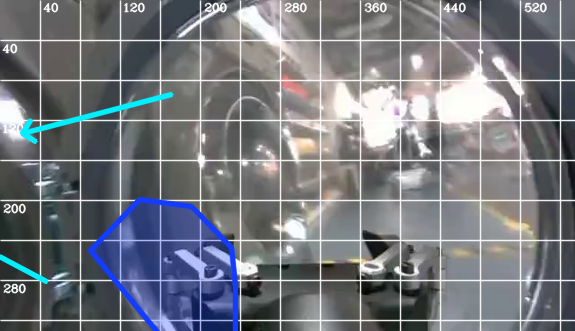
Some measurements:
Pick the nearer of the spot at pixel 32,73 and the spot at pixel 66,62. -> The spot at pixel 32,73, by the look of it.
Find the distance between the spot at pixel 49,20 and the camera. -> 37.3 cm.
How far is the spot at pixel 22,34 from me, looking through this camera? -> It's roughly 34.2 cm from the lens.
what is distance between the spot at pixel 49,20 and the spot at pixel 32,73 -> 10.5 cm or so.
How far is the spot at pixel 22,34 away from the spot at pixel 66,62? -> ~5.4 cm
